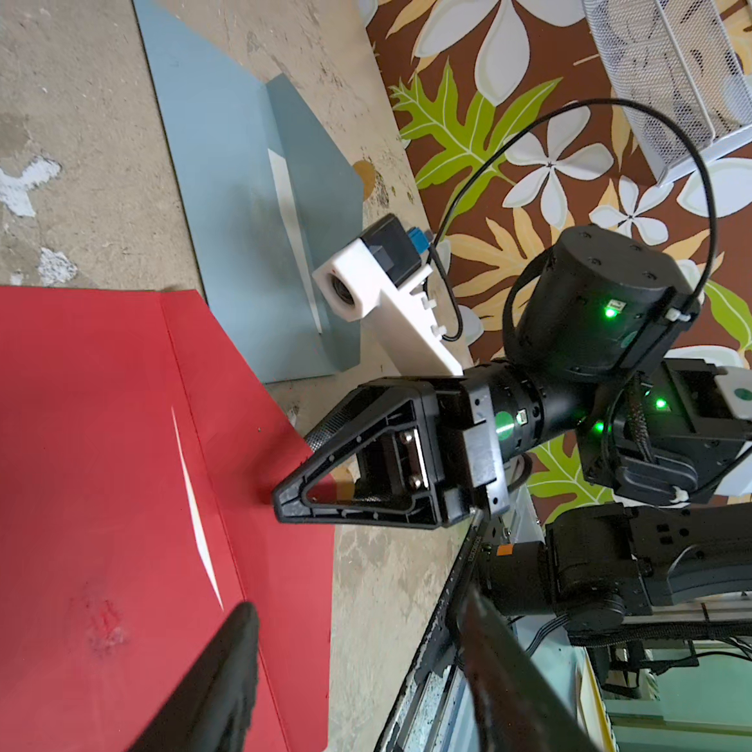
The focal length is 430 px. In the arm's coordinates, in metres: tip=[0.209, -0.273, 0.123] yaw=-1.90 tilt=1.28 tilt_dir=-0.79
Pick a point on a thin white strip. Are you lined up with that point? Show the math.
Thin white strip: at (192, 502)
Spot straight below the gripper: (96, 640)
Gap right in the picture ≈ 0.027 m
Gap up in the picture ≈ 0.051 m
Picture right, in the arm's axes = (cos(yaw), sin(yaw)) = (cos(-1.90), sin(-1.90)) = (-0.323, -0.946)
Picture up, in the arm's axes = (-sin(yaw), cos(yaw)) = (0.946, -0.323)
Move = gap right * picture right + gap up * picture up = 0.027 * (-0.323, -0.946) + 0.051 * (0.946, -0.323) = (0.040, -0.042) m
Goal = tip + move = (0.209, -0.273) + (0.040, -0.042) = (0.249, -0.315) m
Distance to move = sqrt(0.040^2 + (-0.042)^2) = 0.058 m
Lined up (within 0.02 m)? 0.058 >= 0.02, so no
